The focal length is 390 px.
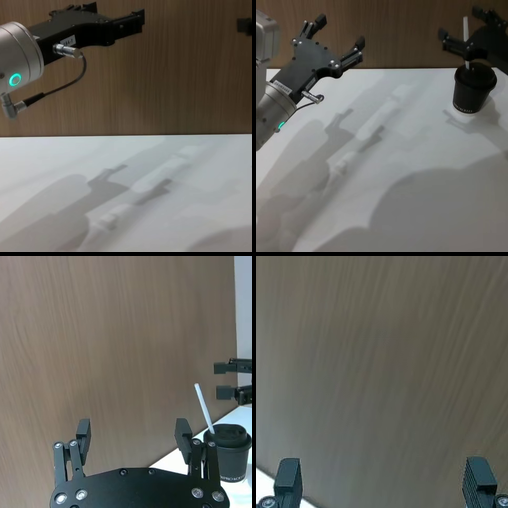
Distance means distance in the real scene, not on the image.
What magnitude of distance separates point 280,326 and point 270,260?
2.57 inches

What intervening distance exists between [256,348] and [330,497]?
0.623 ft

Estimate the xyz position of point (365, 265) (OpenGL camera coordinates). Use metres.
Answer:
(-0.015, 0.100, -0.341)

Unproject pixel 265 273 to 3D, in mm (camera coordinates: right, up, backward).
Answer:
(-119, 110, -394)

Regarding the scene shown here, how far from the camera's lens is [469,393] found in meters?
0.325

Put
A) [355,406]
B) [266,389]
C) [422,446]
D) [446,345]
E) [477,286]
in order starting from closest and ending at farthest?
[477,286], [446,345], [422,446], [355,406], [266,389]

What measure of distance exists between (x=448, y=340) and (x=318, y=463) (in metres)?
0.206

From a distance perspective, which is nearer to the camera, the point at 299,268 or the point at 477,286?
the point at 477,286

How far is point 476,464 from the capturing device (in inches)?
6.82

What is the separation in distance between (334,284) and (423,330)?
96 mm

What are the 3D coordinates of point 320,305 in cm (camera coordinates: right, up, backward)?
(-6.0, 7.3, -37.3)

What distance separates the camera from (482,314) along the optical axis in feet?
1.003

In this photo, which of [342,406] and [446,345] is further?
[342,406]

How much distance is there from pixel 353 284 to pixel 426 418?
0.137 metres

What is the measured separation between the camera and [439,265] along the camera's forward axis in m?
0.312

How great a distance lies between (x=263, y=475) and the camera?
1.553 feet

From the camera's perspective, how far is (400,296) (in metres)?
0.333

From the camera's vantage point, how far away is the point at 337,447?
0.408m

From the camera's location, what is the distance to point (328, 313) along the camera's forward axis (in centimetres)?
37.1

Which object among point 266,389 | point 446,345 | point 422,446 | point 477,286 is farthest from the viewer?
point 266,389

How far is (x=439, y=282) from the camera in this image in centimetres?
31.6

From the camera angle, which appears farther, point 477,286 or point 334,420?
point 334,420

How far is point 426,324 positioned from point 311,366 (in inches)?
5.22
